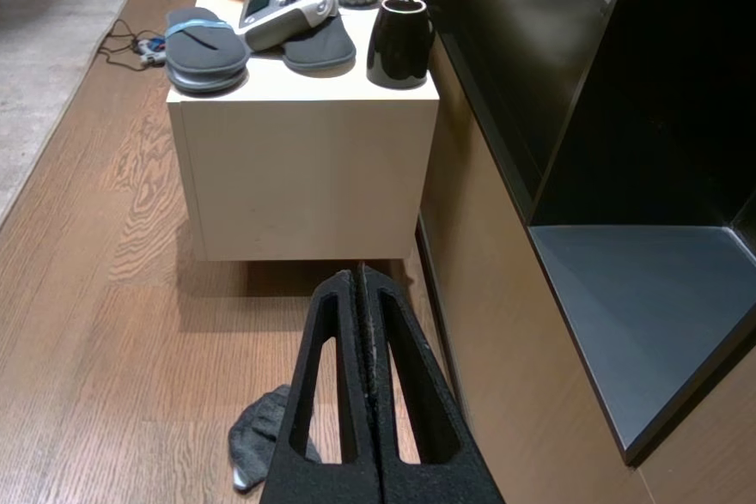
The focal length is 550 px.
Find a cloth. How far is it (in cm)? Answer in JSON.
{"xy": [264, 430], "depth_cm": 81.4}
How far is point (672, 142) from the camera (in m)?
0.55
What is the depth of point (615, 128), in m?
0.54
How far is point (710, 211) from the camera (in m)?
0.61
